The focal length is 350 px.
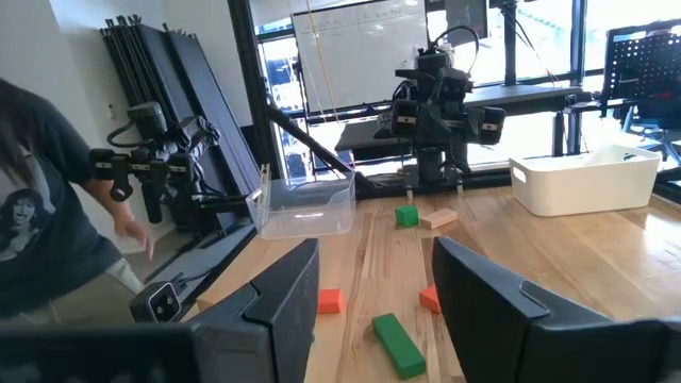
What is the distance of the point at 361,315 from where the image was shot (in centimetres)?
40.2

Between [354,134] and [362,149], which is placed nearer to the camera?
[362,149]

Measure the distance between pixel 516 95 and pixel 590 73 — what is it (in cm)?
308.8

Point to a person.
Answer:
[44, 213]

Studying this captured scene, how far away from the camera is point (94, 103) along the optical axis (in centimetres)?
231.2

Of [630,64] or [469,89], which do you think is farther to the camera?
[630,64]

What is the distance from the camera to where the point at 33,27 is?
85.08 inches

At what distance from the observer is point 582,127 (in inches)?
109.74

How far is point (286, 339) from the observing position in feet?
0.225

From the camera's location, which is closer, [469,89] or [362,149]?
[469,89]

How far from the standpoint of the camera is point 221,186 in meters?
2.887

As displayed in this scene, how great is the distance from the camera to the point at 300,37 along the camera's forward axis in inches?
123.35

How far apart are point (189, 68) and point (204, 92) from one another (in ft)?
0.705

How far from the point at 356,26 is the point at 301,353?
10.900ft

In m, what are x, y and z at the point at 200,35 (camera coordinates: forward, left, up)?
(3.028, 1.300, 1.374)

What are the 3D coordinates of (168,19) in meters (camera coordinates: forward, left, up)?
(2.989, 1.564, 1.498)

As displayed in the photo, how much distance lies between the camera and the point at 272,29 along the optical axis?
3164mm

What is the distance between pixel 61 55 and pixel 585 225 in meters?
2.924
